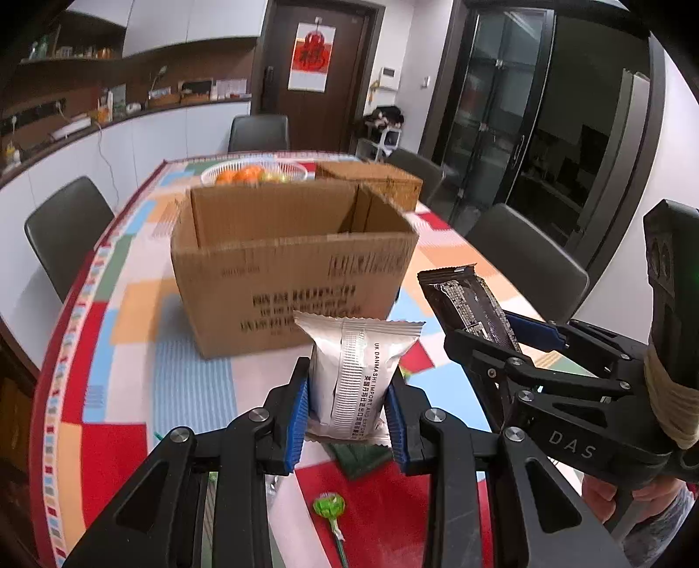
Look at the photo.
Q1. I need to know which is nearer the camera, the spot at (281, 494) or the spot at (195, 118).
A1. the spot at (281, 494)

Q2. Out of the spot at (365, 489) and the spot at (389, 88), which is closer in?
A2. the spot at (365, 489)

Q3. How much further away from here is the spot at (299, 306) than the spot at (339, 380)?
A3. 6.5in

Q4. Find the distance between the spot at (269, 146) and the camera.
A4. 56.1in

Q5. What is the true 3D distance from the spot at (339, 380) to the spot at (269, 146)?
A5. 67.2in

